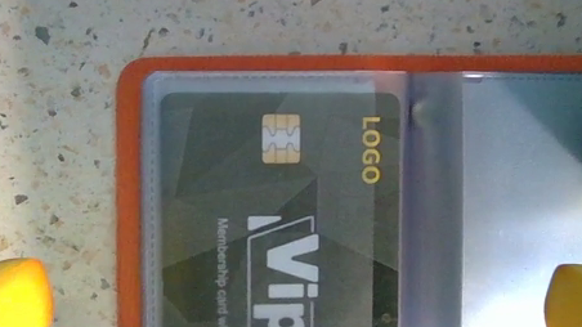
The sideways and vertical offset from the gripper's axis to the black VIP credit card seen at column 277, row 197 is 0.2 in to the left and 0.0 in up.
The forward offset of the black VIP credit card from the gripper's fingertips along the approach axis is 1.1 in.
